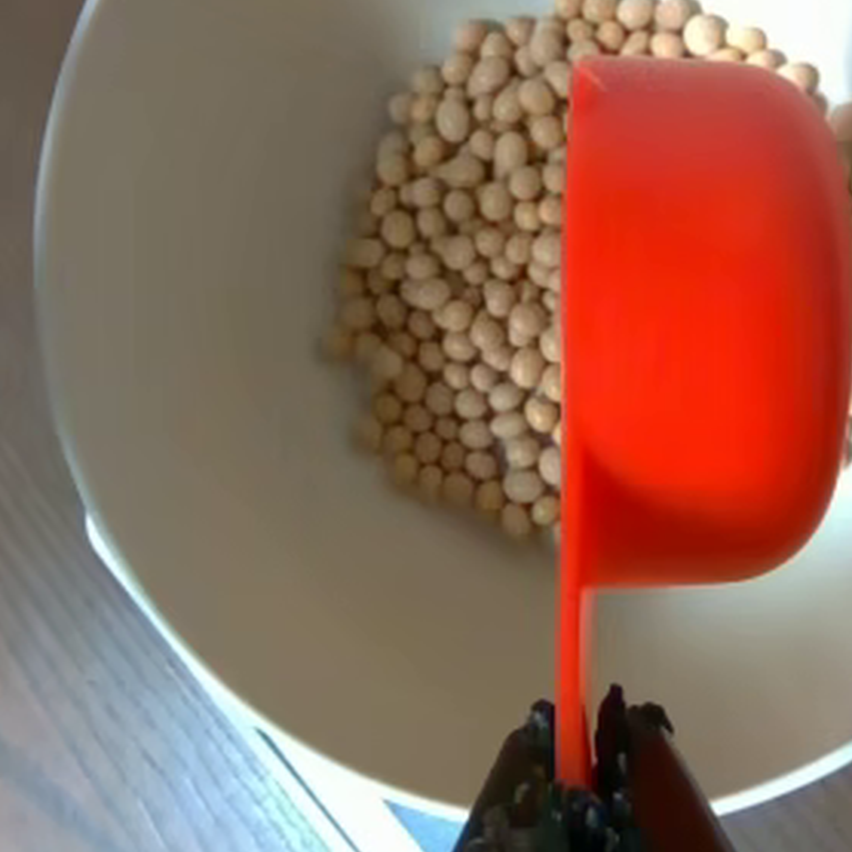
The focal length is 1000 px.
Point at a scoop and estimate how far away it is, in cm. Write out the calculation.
Pixel: (706, 231)
Endpoints: (565, 422), (844, 426)
Apparent size = sqrt((844 - 565)**2 + (426 - 422)**2) = 279 px
Physical size ~ 2.7 cm
Distance from the camera = focal length * physical size / apparent size = 1000 * 2.7 / 279 = 9.7 cm
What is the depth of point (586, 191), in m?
0.09
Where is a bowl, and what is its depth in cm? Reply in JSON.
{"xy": [353, 611], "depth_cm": 18.2}
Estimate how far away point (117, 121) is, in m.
0.17
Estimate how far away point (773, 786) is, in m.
0.13
